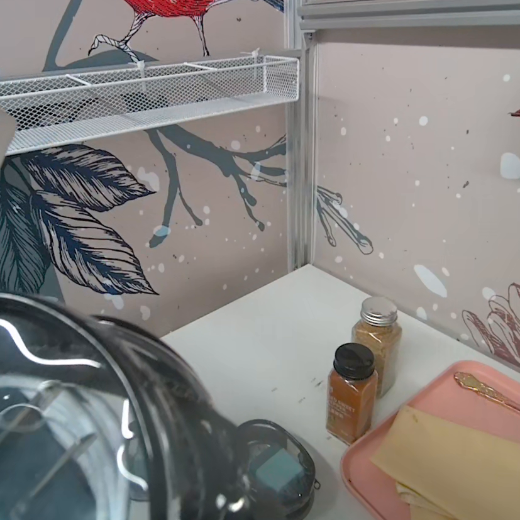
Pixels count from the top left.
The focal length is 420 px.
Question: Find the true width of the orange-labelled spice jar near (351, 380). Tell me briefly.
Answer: Just about 2.1 inches.

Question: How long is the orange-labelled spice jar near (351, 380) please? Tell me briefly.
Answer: Maybe 4.3 inches.

